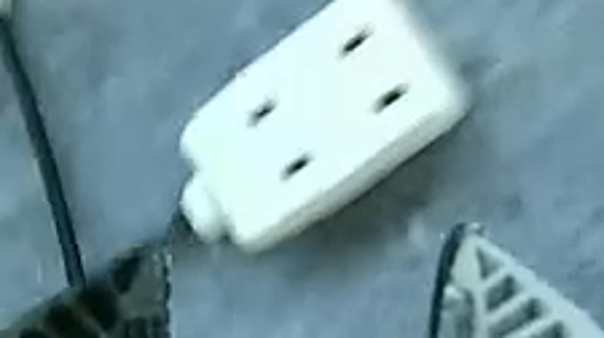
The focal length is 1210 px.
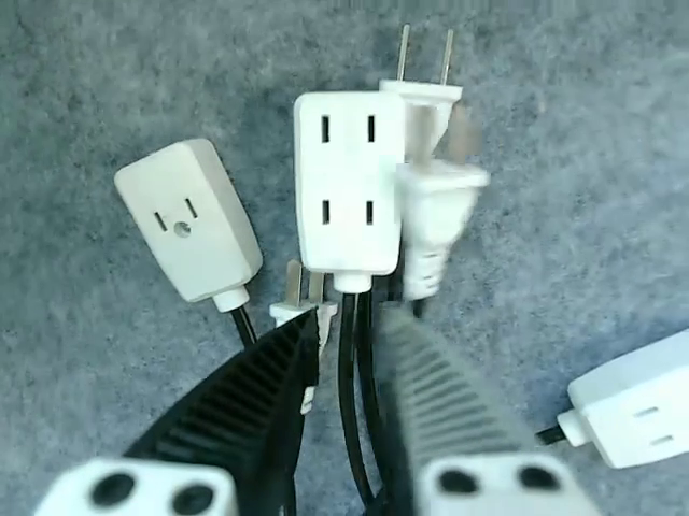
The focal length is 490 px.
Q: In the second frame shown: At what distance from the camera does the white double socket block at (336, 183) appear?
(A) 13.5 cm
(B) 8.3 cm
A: A
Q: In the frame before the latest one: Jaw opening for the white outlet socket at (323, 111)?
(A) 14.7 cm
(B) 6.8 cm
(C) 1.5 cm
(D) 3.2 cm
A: D
